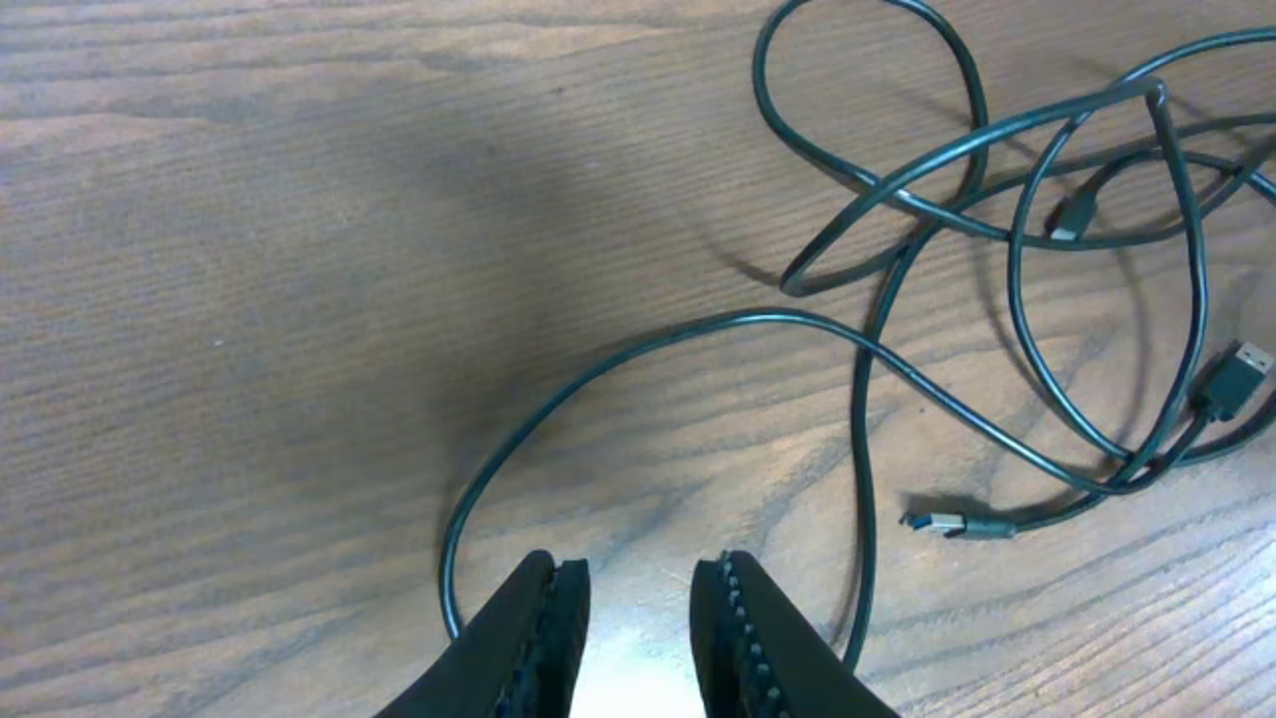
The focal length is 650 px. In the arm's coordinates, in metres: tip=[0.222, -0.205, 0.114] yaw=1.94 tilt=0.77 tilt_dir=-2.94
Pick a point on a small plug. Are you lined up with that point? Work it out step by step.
Small plug: at (948, 523)
Where the gripper would land if it went straight down: (578, 573)
Offset right in the picture ~ 0.132 m
Offset up in the picture ~ 0.017 m
Picture right, in the arm's axes = (cos(yaw), sin(yaw)) = (cos(1.94), sin(1.94)) = (-0.361, 0.933)
Picture up, in the arm's axes = (-sin(yaw), cos(yaw)) = (-0.933, -0.361)
Move = offset right * picture right + offset up * picture up = 0.132 * (-0.361, 0.933) + 0.017 * (-0.933, -0.361) = (-0.064, 0.117) m
Target = tip + move = (0.222, -0.205) + (-0.064, 0.117) = (0.158, -0.088) m
Distance to move = sqrt((-0.064)**2 + 0.117**2) = 0.133 m
Lined up (within 0.02 m)? 0.133 >= 0.02, so no
